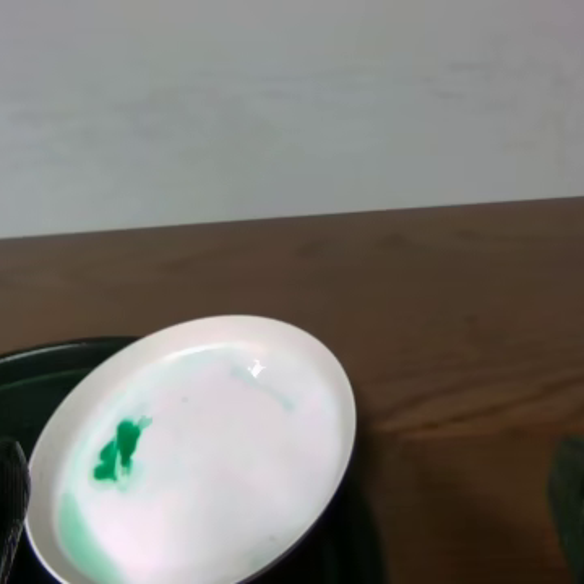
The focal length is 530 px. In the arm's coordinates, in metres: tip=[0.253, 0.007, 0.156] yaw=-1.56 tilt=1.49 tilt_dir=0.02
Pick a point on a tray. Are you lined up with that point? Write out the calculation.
Tray: pixel (8, 372)
Where the gripper would land if lowered straight down: below the image
Offset right in the image ≈ -0.214 m
Offset up in the image ≈ 0.238 m
Image right, in the arm's axes = (cos(yaw), sin(yaw)) = (cos(-1.56), sin(-1.56)) = (0.011, -1.000)
Image up, in the arm's axes = (-sin(yaw), cos(yaw)) = (1.000, 0.011)
Move = offset right * image right + offset up * image up = -0.214 * (0.011, -1.000) + 0.238 * (1.000, 0.011) = (0.236, 0.217) m
New position = tip + move = (0.253, 0.007) + (0.236, 0.217) = (0.489, 0.224) m
Distance to move = sqrt(0.236^2 + 0.217^2) = 0.321 m
Lined up (within 0.02 m)? 0.321 >= 0.02, so no
